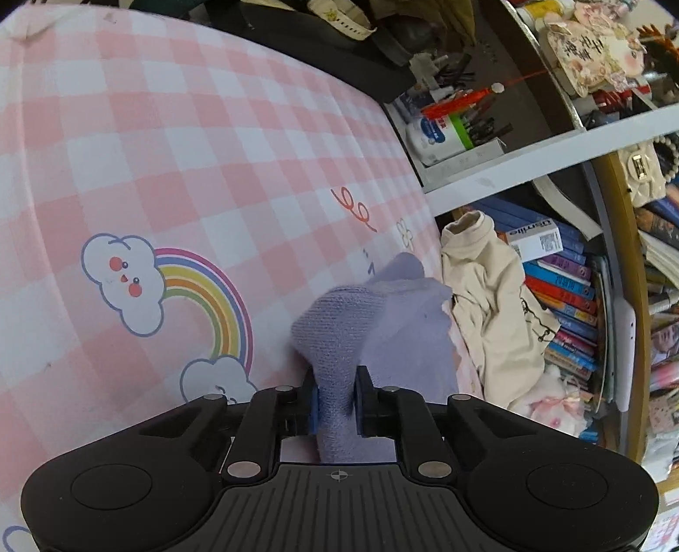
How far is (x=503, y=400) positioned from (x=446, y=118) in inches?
18.98

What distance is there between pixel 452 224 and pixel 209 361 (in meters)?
0.42

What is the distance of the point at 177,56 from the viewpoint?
0.15 m

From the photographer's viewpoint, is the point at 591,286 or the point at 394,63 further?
the point at 591,286

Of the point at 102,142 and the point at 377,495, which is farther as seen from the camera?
the point at 102,142

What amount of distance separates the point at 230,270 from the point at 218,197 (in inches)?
1.54

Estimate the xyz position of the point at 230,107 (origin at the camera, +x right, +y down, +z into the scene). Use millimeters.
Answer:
(-68, -108, 179)

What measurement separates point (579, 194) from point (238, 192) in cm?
64.9

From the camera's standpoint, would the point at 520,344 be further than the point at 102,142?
Yes

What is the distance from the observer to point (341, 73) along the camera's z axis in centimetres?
34.8

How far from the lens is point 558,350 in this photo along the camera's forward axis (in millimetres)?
522

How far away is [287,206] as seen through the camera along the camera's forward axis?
0.20 metres

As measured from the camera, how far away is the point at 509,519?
0.04m

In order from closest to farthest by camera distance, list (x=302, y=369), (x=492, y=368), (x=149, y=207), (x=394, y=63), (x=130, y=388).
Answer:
(x=130, y=388) → (x=149, y=207) → (x=302, y=369) → (x=394, y=63) → (x=492, y=368)

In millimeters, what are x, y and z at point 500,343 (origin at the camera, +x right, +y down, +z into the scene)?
(254, 103, 460)

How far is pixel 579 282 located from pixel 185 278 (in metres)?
0.62

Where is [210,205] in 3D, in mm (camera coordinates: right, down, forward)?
(-62, -35, 147)

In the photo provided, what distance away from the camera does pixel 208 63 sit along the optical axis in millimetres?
171

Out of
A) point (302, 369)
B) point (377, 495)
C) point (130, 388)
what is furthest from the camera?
point (302, 369)

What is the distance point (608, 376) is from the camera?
0.44 metres

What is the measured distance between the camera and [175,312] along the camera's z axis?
0.382 feet

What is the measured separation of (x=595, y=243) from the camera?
0.45 m

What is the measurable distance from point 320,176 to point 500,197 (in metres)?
0.42
